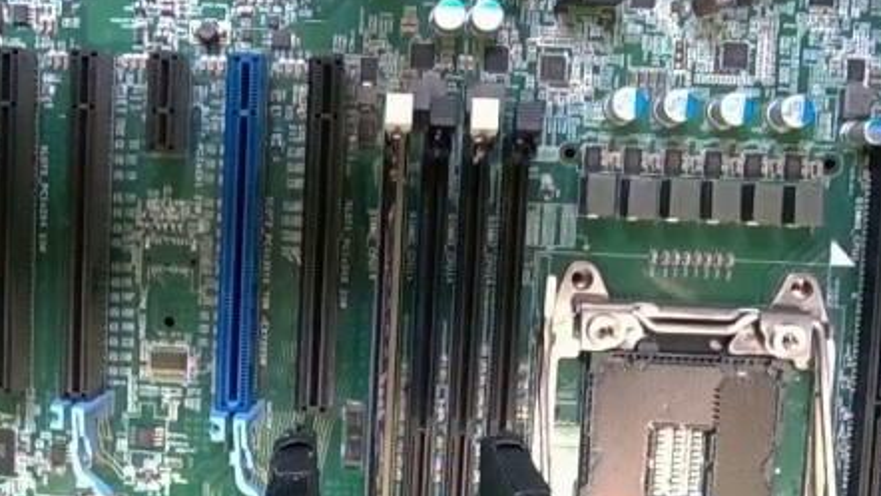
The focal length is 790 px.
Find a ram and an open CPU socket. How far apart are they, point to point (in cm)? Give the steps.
Ram: at (391, 389), depth ≈ 20.3 cm
Open CPU socket: at (686, 429), depth ≈ 20.1 cm
Difference across the image ≈ 7.7 cm
Depth difference = 20.3 − 20.1 = 0.2 cm
Total distance = √(difference across the image² + depth difference²) = √(7.7² + 0.2²) = 7.7 cm
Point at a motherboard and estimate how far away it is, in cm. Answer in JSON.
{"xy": [160, 347], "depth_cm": 20.8}
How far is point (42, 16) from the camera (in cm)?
20.6
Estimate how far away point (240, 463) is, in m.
0.194
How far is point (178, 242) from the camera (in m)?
0.207
